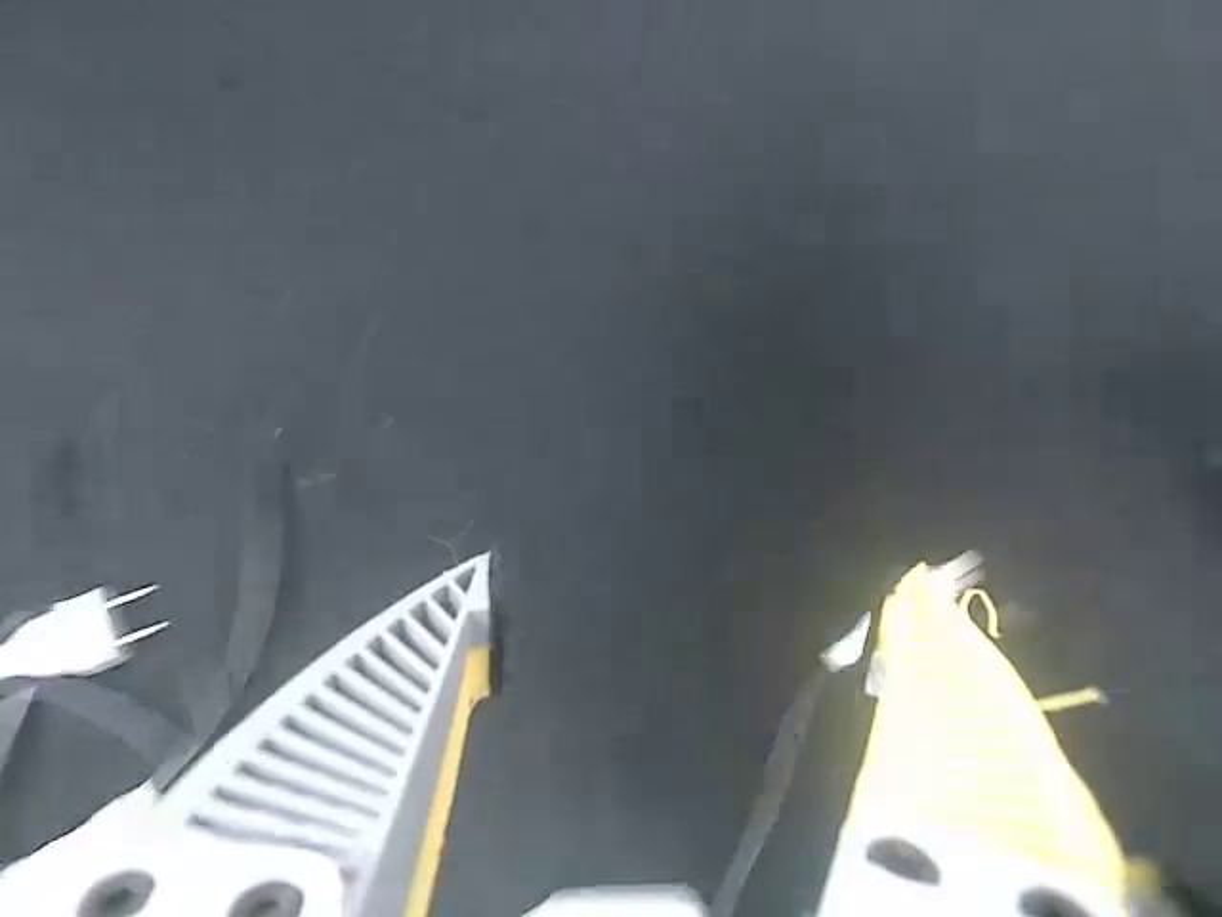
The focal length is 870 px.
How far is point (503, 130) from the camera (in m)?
0.328
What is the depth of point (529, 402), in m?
0.311
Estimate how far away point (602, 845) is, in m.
0.288
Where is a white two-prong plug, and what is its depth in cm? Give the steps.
Location: (77, 631)
Edge pixels: (66, 598), (93, 676)
Span in the image = sqrt((93 - 66)^2 + (676 - 598)^2) = 83 px
Physical span: about 2.7 cm
Depth = focal length * physical span / span in the image = 870 * 2.7 / 83 = 28.3 cm
